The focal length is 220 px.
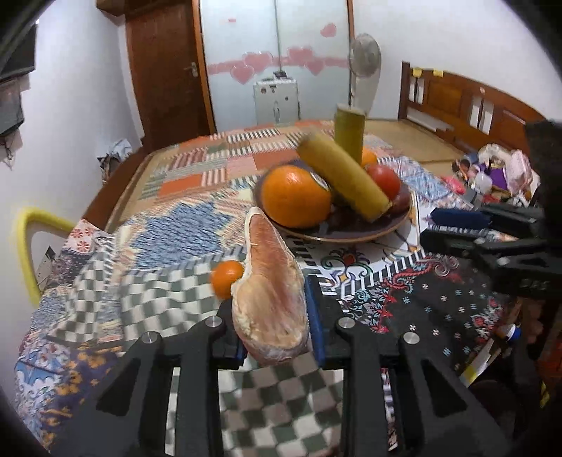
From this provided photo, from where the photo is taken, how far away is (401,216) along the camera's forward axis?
0.656 feet

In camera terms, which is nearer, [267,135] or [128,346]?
[128,346]

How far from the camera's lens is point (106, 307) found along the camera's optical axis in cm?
16.1

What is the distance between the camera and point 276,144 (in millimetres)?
963

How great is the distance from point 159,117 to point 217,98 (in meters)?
0.969

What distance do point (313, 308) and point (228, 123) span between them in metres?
2.155

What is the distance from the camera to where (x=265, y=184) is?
195 mm

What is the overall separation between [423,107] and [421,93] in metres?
0.115

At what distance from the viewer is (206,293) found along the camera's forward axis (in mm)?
179

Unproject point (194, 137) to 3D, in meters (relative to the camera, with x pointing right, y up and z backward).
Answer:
(-1.083, 1.104, -2.378)

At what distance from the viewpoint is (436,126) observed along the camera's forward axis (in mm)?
1112

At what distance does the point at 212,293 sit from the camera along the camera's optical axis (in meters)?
0.178

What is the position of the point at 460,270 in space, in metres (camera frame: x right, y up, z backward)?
(0.186, -0.045, -0.165)

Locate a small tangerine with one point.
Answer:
(226,276)

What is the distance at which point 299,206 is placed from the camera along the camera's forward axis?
0.181 meters

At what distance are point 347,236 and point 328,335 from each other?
13.1cm

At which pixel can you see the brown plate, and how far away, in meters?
(351, 235), 0.191 meters

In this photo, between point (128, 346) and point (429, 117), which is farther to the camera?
point (429, 117)

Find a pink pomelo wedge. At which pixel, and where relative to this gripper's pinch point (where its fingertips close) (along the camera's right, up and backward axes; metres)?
(270, 295), offset (-0.005, 0.005, 0.041)

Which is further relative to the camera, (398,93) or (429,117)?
(398,93)
